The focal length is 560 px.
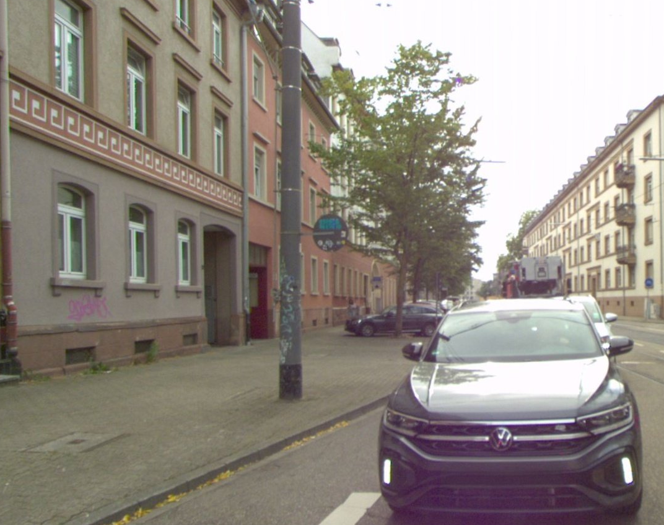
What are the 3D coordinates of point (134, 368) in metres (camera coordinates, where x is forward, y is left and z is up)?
(13.47, 3.89, -2.32)

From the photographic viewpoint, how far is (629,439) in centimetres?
320

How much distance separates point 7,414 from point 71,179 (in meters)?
4.87

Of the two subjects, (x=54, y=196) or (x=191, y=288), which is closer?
(x=54, y=196)

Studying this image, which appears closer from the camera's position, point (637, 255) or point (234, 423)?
point (234, 423)

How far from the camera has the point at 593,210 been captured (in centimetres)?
5454

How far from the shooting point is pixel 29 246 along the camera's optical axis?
1110cm

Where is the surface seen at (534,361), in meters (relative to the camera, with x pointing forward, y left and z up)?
(5.01, -1.94, -0.92)

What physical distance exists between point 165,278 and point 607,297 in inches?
1766

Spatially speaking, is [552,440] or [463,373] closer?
[552,440]

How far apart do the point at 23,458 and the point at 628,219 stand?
141ft

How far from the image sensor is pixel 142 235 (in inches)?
577

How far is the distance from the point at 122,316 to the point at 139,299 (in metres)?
0.69

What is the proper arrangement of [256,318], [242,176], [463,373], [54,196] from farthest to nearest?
1. [256,318]
2. [242,176]
3. [54,196]
4. [463,373]

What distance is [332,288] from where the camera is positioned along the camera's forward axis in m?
32.7

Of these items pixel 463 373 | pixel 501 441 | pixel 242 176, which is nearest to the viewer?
pixel 501 441

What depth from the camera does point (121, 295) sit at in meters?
13.5

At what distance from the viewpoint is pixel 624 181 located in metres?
41.1

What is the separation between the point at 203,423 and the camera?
26.1 feet

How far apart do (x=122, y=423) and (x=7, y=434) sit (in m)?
1.14

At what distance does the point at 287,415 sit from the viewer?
27.8ft

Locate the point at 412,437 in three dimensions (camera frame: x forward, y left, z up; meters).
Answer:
(3.40, -0.52, -1.08)

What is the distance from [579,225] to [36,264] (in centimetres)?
6002
